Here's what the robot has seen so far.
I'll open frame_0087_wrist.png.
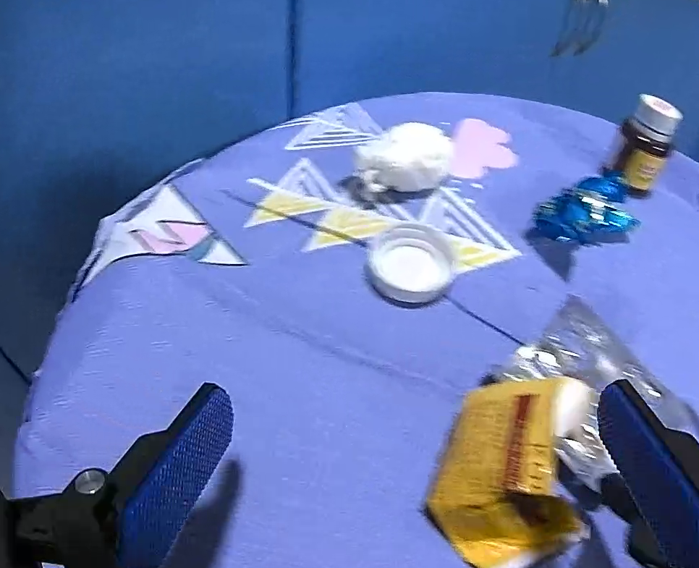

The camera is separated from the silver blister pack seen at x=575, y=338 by 0.161 metres.
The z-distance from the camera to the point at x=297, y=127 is 0.289 metres.
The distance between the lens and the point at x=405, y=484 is 0.144 metres.
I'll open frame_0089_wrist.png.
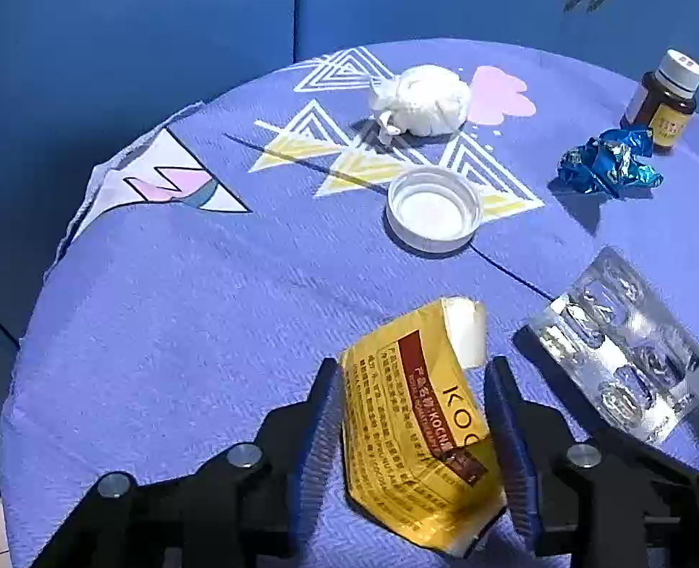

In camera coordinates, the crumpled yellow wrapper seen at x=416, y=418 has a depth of 0.108 metres.
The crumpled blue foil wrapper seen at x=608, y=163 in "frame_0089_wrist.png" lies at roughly 0.186 metres from the camera.
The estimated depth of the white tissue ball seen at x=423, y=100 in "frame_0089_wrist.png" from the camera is 0.202 metres.
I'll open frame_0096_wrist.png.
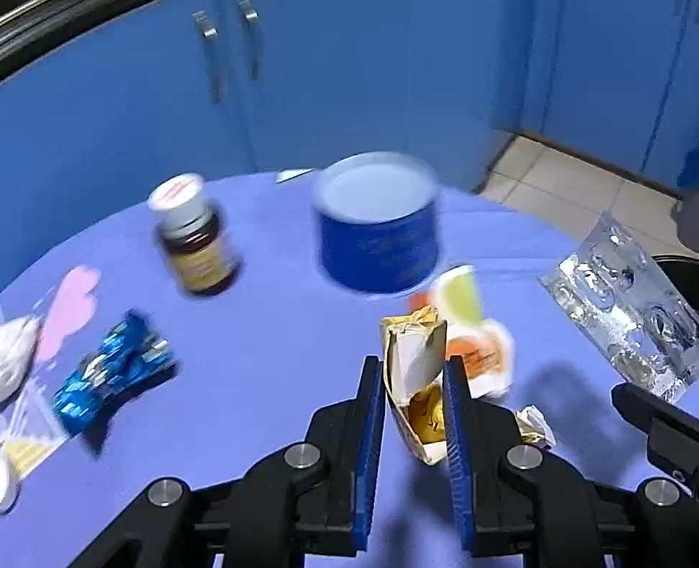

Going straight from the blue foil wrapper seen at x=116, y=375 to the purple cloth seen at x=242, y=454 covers 0.083 metres.
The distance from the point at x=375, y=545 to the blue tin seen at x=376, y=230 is 0.155 metres.
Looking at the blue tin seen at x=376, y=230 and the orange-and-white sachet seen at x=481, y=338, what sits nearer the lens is the orange-and-white sachet.
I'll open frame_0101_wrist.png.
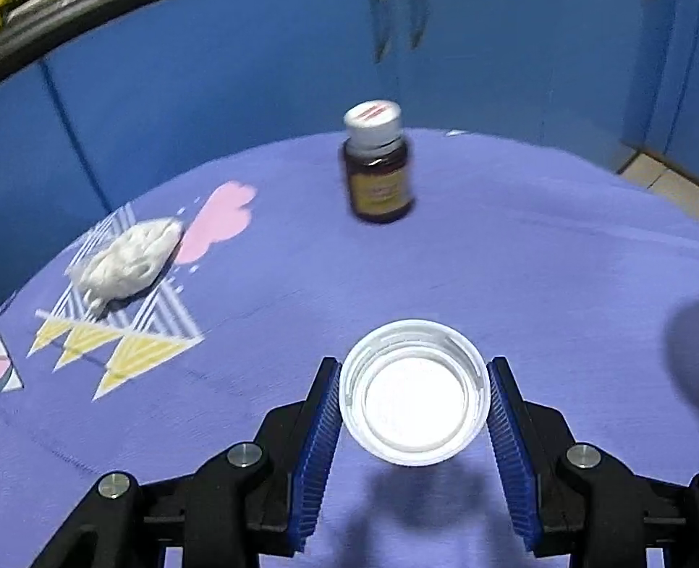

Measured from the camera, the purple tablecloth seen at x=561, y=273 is 0.235 metres away.
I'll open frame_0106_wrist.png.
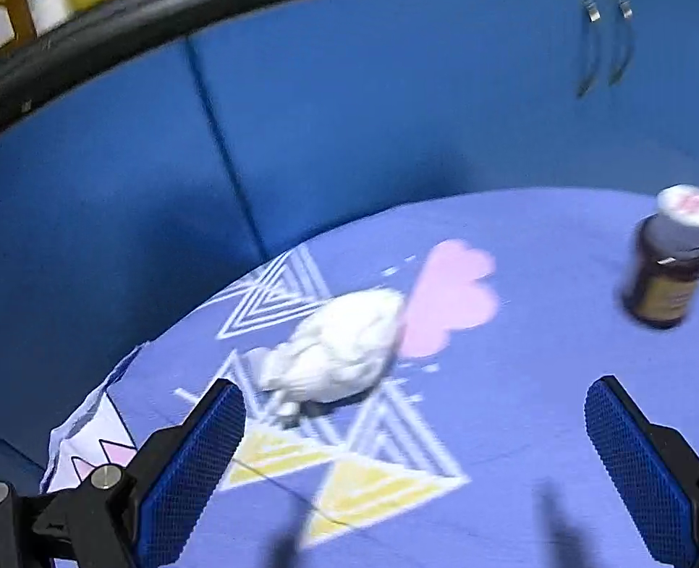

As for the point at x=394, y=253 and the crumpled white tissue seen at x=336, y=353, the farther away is the point at x=394, y=253.
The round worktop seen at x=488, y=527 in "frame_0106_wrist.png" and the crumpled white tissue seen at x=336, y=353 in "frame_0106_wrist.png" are 0.098 metres apart.
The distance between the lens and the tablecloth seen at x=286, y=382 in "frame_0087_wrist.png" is 0.168 metres.
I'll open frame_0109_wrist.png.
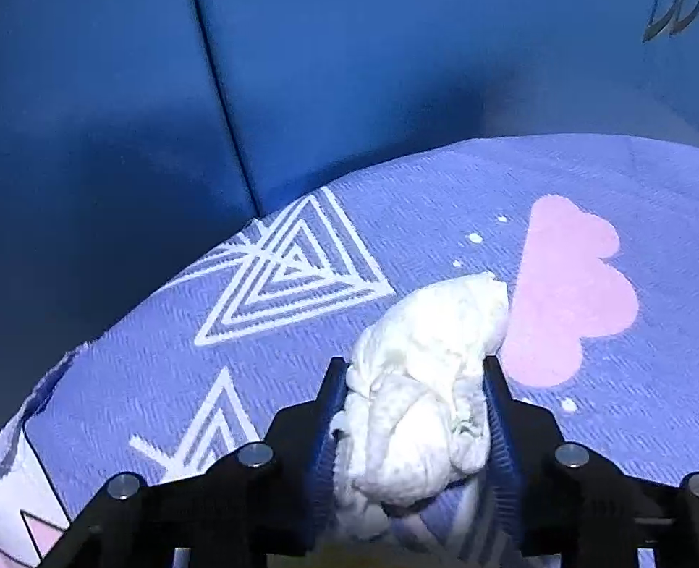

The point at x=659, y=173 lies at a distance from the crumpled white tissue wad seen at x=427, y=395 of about 0.173 metres.
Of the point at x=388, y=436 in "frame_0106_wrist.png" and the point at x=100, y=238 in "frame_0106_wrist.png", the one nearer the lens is the point at x=388, y=436 in "frame_0106_wrist.png".
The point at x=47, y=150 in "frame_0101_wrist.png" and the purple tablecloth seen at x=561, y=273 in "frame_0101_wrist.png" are 0.422 metres apart.
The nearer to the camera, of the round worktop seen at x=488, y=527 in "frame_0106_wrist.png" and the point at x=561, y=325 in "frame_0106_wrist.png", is the round worktop seen at x=488, y=527 in "frame_0106_wrist.png".
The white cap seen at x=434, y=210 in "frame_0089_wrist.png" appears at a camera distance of 0.183 metres.
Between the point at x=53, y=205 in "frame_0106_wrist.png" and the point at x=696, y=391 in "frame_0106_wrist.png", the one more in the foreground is the point at x=696, y=391 in "frame_0106_wrist.png".
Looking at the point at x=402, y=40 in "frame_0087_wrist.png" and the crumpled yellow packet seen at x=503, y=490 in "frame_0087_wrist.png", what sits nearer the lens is the crumpled yellow packet seen at x=503, y=490 in "frame_0087_wrist.png".
